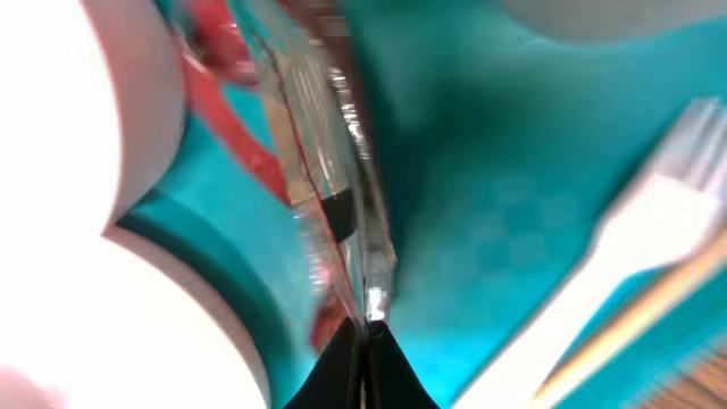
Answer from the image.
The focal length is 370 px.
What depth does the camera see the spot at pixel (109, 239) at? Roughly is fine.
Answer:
6 in, roughly.
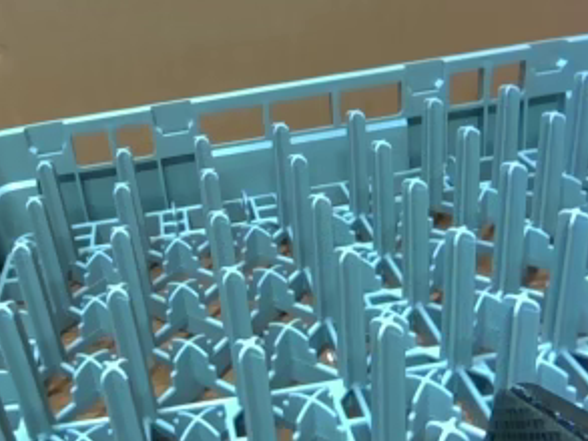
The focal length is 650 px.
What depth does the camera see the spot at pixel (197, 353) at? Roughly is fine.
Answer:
14 in, roughly.
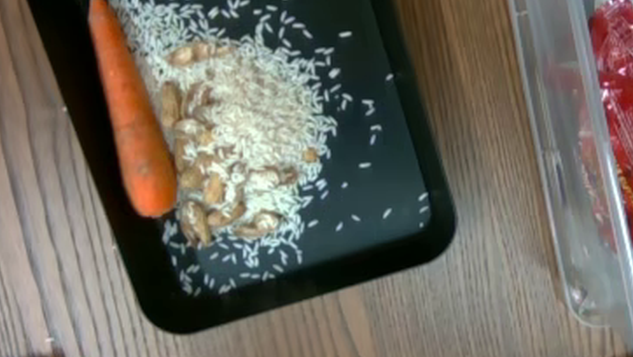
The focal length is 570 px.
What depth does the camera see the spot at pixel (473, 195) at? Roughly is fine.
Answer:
14 in, roughly.
